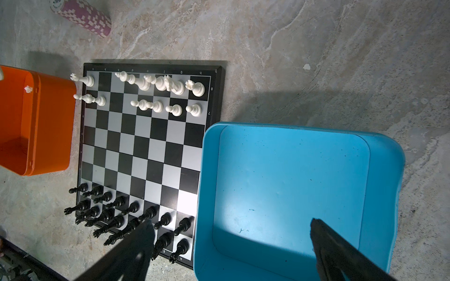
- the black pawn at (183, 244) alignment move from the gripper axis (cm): 6.9 left, 14.9 down
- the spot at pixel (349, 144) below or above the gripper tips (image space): above
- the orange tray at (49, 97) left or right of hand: left
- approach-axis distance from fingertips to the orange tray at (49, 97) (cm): 23.4
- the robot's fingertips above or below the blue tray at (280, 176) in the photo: below
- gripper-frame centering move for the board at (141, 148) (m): 0.145 left, 0.044 down
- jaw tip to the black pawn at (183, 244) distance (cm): 18.4
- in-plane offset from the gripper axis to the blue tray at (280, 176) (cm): 6.6 right, 4.8 down
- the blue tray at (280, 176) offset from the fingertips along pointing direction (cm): 10.3
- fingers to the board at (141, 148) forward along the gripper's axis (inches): 6.5
